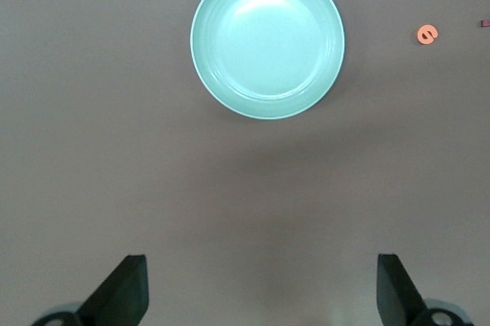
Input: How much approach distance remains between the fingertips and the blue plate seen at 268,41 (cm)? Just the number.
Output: 36
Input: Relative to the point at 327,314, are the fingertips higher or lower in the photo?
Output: higher
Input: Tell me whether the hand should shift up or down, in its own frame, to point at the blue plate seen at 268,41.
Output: up
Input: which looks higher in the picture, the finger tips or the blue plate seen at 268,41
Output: the blue plate seen at 268,41
